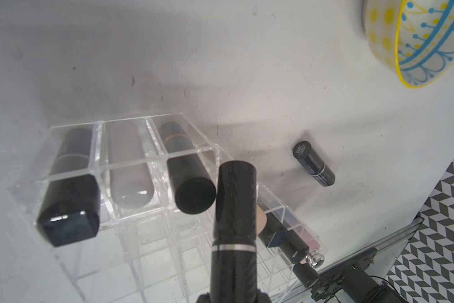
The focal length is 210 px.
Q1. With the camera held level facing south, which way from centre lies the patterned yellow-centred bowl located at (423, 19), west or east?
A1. west

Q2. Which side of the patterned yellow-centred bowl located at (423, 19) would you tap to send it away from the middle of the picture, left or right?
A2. left

